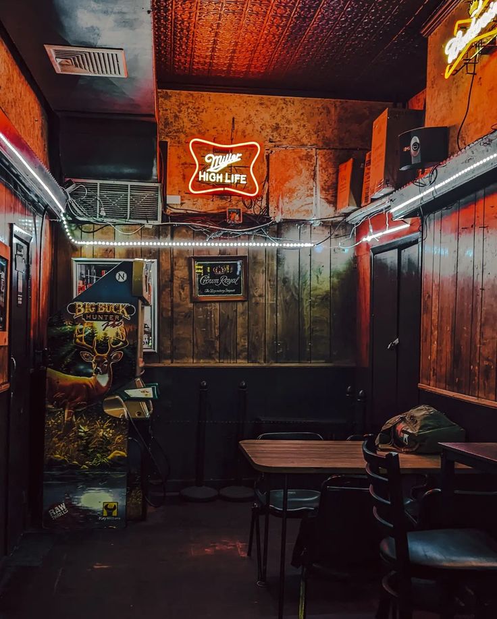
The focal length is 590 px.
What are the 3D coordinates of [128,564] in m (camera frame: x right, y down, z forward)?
(-0.85, 1.81, 4.20)

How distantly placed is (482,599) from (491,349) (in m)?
1.65

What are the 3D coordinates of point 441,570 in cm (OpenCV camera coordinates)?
(72, 98, 221)

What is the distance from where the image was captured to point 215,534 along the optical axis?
4879 mm

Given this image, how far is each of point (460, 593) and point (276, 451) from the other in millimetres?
1394

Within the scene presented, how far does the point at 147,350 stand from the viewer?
6.25 meters

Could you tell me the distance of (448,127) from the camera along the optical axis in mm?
4543

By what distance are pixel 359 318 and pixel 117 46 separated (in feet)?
12.2

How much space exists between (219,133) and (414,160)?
8.43 ft

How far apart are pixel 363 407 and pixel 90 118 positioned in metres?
3.90

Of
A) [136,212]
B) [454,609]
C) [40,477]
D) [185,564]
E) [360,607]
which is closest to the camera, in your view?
[454,609]

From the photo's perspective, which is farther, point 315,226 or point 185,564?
point 315,226

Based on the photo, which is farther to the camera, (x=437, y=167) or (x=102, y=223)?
(x=102, y=223)

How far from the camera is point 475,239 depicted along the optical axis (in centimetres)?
407

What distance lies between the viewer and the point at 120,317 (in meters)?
5.01

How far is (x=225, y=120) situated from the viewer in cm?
643

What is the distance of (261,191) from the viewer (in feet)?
21.1

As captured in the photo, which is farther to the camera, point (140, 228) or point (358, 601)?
point (140, 228)

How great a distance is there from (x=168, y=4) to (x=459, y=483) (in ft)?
13.7

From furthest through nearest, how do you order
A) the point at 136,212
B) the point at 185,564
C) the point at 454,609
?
the point at 136,212
the point at 185,564
the point at 454,609

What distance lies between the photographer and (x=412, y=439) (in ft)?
12.5

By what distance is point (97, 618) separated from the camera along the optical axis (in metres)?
3.38

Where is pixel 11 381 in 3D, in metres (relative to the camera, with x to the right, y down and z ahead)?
(-1.72, 0.53, 4.29)
